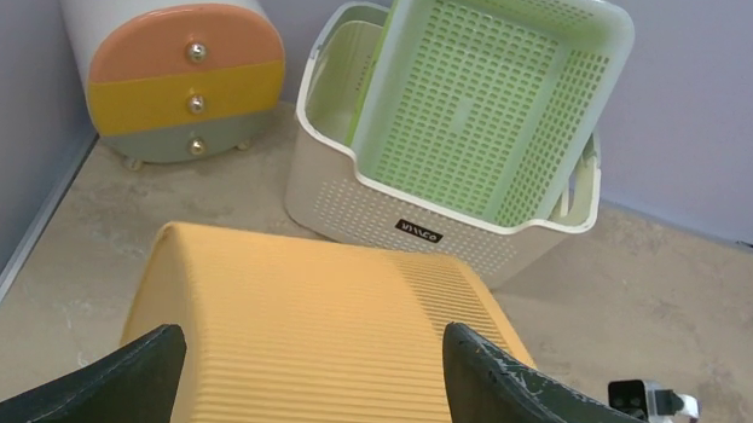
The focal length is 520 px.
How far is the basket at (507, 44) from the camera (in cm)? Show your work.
Actual size ≈ 27.0 cm
Edge pixels: (381, 44), (592, 128)
Size in the image = √((592 - 381)² + (128 - 44)²) = 227 px
Distance = focal length · actual size / size in the image = 520 · 27.0 / 227 = 61.9 cm
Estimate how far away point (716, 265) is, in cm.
88.9
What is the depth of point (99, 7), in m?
0.525
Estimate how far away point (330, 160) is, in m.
0.571
